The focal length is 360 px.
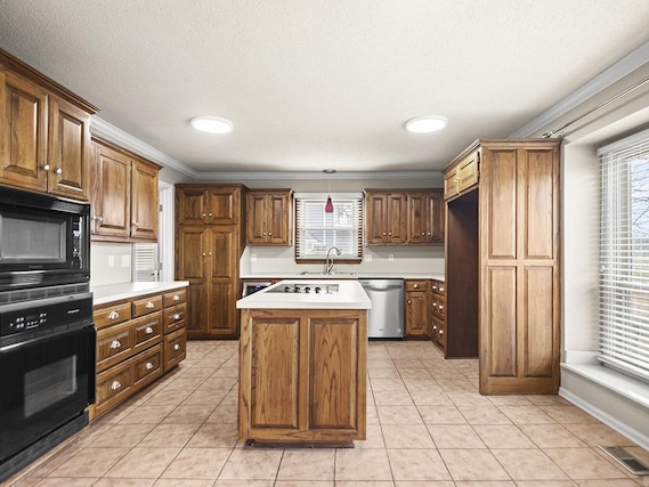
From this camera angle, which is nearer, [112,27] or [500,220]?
[112,27]

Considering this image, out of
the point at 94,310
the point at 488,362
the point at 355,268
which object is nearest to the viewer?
the point at 94,310

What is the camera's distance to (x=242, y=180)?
603cm

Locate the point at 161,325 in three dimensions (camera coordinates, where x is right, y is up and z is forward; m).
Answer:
(-1.54, -0.78, 3.49)

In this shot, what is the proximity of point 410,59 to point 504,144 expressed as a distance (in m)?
1.34

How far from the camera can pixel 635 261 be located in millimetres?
2722

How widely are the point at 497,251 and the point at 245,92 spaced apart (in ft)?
8.33

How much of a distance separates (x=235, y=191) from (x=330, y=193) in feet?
4.97

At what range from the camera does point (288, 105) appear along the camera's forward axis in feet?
10.5

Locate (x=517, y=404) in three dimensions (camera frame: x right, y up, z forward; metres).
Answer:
(1.59, -1.32, 2.95)

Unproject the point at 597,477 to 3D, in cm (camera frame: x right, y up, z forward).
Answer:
(150, -129, 196)

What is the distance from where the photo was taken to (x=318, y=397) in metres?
2.28

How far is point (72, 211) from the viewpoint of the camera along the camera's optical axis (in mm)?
2373

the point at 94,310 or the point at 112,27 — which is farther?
the point at 94,310

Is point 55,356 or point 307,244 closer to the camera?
point 55,356

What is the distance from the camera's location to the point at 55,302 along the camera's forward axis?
7.21 feet

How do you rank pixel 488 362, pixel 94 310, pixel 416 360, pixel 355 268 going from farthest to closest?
pixel 355 268 > pixel 416 360 > pixel 488 362 > pixel 94 310

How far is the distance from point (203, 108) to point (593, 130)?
3204mm

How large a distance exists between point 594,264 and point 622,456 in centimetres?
154

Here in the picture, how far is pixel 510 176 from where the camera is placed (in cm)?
318

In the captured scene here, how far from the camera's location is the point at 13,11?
200 cm

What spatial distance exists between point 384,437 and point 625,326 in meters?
2.05

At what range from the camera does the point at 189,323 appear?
5.23 meters
